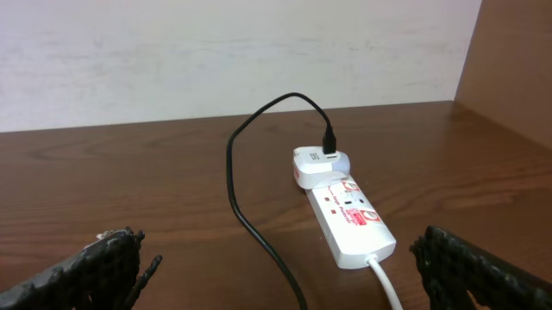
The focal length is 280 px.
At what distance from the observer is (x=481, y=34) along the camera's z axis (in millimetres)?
588

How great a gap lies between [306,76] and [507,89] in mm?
396

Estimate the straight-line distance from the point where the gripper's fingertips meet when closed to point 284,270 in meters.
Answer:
0.197

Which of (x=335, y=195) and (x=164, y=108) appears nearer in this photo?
(x=335, y=195)

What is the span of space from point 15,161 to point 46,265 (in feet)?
0.949

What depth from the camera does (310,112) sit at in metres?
0.622

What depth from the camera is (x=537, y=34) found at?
484mm

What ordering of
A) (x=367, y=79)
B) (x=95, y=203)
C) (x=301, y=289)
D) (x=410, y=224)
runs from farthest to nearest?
(x=367, y=79) → (x=95, y=203) → (x=410, y=224) → (x=301, y=289)

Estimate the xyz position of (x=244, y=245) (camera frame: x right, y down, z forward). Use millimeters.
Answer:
(-31, 100, 303)

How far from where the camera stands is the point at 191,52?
540mm

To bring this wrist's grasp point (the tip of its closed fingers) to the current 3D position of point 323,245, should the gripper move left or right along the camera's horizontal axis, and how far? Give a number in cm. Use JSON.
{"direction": "right", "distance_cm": 5.5}

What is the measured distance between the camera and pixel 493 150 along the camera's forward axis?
1.563 ft

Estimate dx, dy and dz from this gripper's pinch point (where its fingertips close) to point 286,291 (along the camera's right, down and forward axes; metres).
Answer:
(0.012, 0.092, 0.162)

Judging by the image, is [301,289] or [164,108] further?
[164,108]

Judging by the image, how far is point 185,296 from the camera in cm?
25.4

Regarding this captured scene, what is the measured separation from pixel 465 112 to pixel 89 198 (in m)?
0.734

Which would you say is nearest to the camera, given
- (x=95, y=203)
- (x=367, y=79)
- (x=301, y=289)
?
(x=301, y=289)

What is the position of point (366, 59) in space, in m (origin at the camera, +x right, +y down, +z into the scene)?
(0.200, -0.203, 0.602)

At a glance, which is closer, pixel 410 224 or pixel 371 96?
pixel 410 224

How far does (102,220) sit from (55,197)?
0.099 metres

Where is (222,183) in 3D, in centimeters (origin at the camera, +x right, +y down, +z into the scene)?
(-7.2, 4.3, 40.0)

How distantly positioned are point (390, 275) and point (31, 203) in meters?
0.454

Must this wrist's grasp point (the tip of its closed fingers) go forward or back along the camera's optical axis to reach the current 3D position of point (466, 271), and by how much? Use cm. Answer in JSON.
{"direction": "back", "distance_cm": 2.5}

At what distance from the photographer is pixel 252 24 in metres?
0.533

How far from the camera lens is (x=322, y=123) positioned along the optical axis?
0.572 meters

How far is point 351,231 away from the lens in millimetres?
287

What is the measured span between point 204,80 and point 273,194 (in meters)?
0.312
